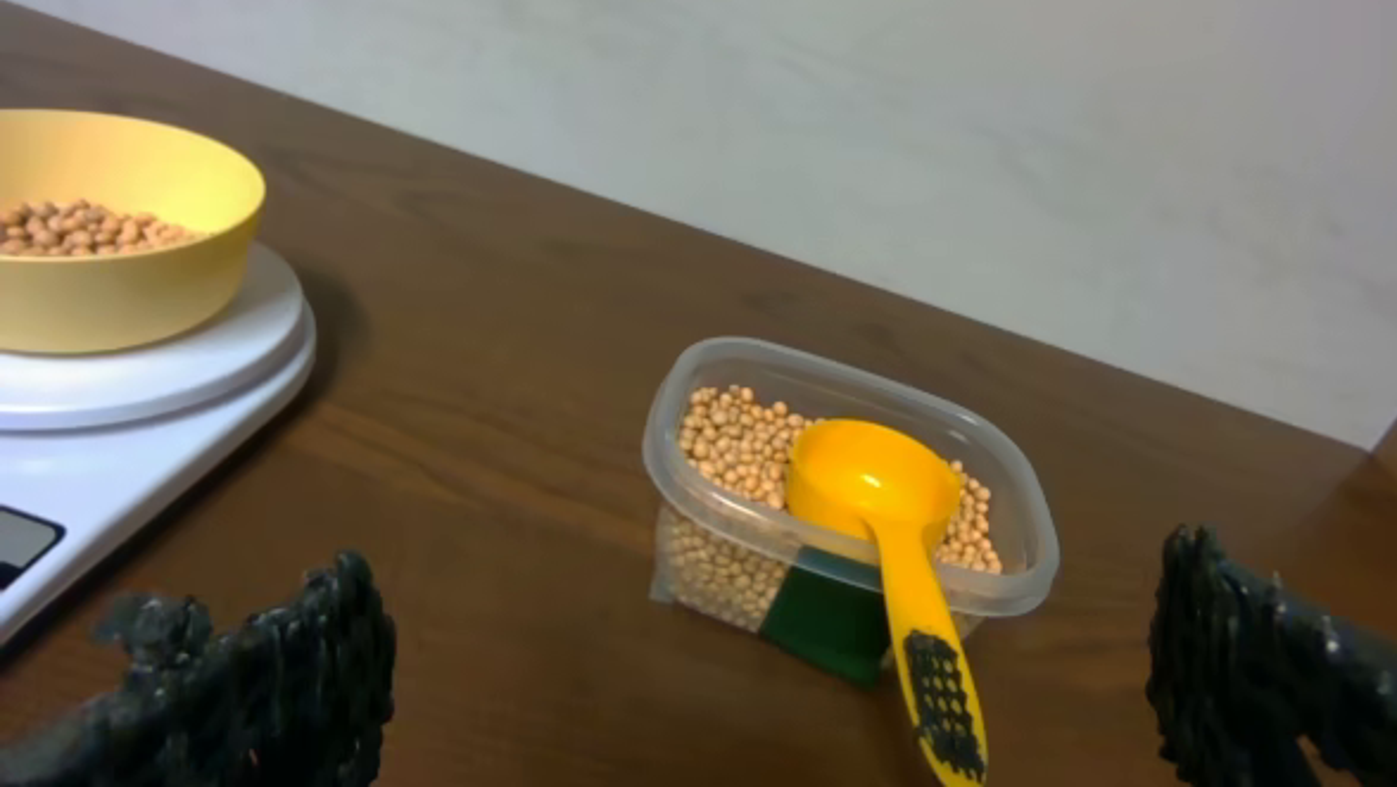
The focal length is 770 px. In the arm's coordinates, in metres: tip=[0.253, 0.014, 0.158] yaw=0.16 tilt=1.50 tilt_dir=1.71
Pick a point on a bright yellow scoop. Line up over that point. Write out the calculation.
Bright yellow scoop: at (885, 486)
Where the gripper would land: below the image
Offset right in the image ≈ 0.080 m
Offset up in the image ≈ 0.175 m
Image right, in the arm's axes = (cos(yaw), sin(yaw)) = (cos(0.16), sin(0.16)) = (0.987, 0.159)
Image up, in the arm's axes = (-sin(yaw), cos(yaw)) = (-0.159, 0.987)
Move = offset right * image right + offset up * image up = 0.080 * (0.987, 0.159) + 0.175 * (-0.159, 0.987) = (0.051, 0.185) m
New position = tip + move = (0.253, 0.014) + (0.051, 0.185) = (0.304, 0.199) m
Length of the move = sqrt(0.051^2 + 0.185^2) = 0.192 m
Lined up before moving (within 0.02 m)? 0.192 >= 0.02, so no
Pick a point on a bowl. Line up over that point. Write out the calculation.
Bowl: at (103, 303)
Where the gripper would land: below the image
Offset right in the image ≈ -0.196 m
Offset up in the image ≈ 0.156 m
Image right, in the arm's axes = (cos(yaw), sin(yaw)) = (cos(0.16), sin(0.16)) = (0.987, 0.159)
Image up, in the arm's axes = (-sin(yaw), cos(yaw)) = (-0.159, 0.987)
Move = offset right * image right + offset up * image up = -0.196 * (0.987, 0.159) + 0.156 * (-0.159, 0.987) = (-0.218, 0.123) m
New position = tip + move = (0.253, 0.014) + (-0.218, 0.123) = (0.035, 0.137) m
Length of the move = sqrt((-0.218)^2 + 0.123^2) = 0.250 m
Lined up before moving (within 0.02 m)? 0.250 >= 0.02, so no
